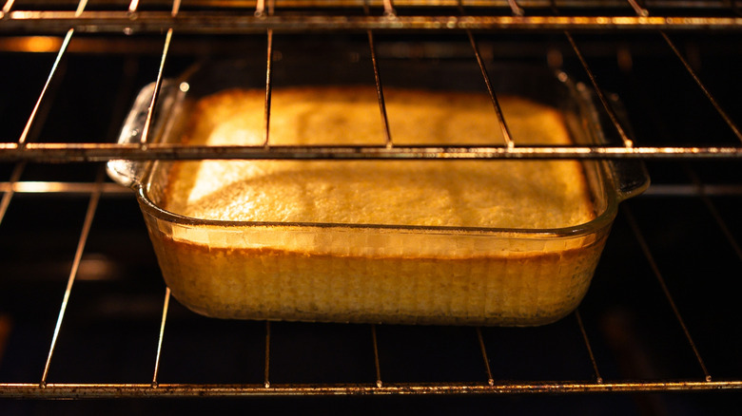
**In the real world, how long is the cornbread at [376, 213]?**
8.4 inches

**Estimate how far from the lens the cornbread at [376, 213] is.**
18.2 inches

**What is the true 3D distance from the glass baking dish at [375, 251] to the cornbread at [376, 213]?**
1.2 inches

